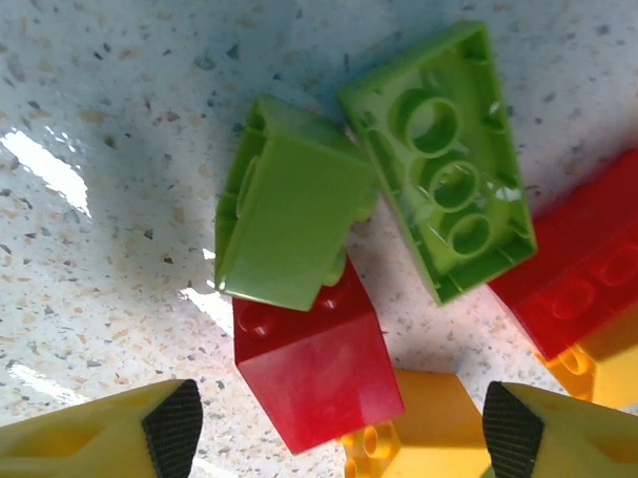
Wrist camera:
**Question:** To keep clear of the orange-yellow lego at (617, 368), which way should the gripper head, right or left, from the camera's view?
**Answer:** left

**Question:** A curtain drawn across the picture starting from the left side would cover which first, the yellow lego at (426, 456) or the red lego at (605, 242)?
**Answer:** the yellow lego

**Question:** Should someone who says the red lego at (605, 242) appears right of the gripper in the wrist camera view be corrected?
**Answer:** no

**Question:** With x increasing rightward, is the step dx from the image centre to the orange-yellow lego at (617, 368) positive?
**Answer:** yes

